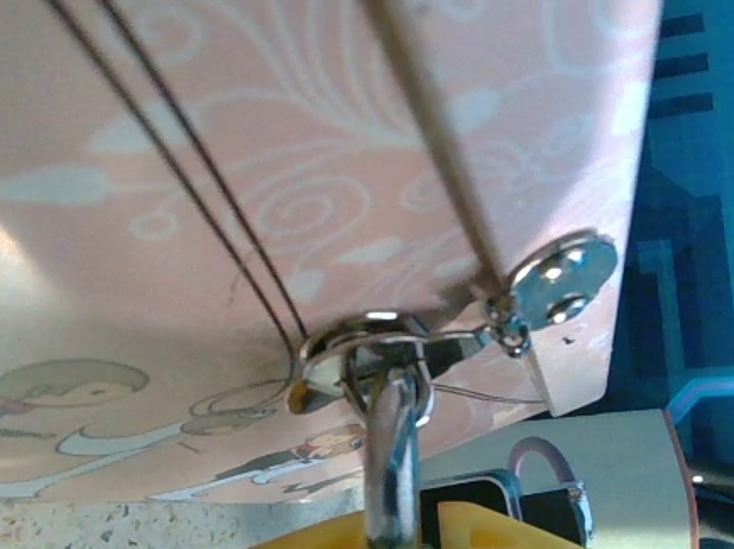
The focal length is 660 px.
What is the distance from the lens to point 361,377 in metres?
0.089

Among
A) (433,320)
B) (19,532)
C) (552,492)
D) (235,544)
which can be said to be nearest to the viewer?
(433,320)

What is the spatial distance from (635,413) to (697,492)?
3.30 inches

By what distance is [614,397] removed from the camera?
0.660 m

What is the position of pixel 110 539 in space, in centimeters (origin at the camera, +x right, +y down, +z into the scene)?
(-7.2, 7.5, 18.6)

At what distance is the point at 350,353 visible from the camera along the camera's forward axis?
0.090m

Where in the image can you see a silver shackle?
(393,458)

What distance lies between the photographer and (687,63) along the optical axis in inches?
26.66

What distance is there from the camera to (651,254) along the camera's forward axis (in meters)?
0.666

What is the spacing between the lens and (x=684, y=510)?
432 millimetres

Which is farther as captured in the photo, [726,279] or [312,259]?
[726,279]

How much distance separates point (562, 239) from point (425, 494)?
13.5cm

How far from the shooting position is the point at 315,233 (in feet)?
0.235

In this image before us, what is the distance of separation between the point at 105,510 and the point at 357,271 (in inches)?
5.64

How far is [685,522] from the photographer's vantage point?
429 millimetres

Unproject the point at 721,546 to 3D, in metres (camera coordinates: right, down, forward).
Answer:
(0.348, 0.267, 0.615)

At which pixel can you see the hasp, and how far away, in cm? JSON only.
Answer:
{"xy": [366, 342], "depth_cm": 8.8}

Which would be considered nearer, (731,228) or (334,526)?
(334,526)
